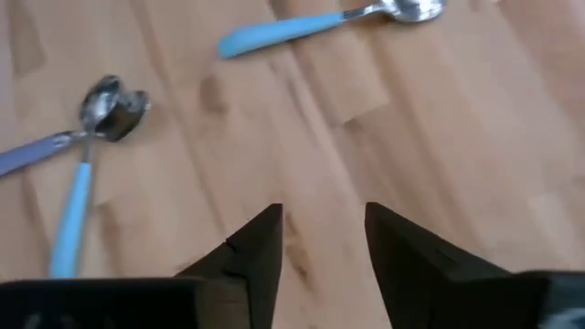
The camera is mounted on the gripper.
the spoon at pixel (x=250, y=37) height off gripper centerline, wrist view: 7 cm up
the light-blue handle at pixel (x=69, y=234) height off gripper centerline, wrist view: 6 cm down
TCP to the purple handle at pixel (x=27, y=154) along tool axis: 11 cm
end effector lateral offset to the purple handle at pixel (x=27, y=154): 21 cm to the left
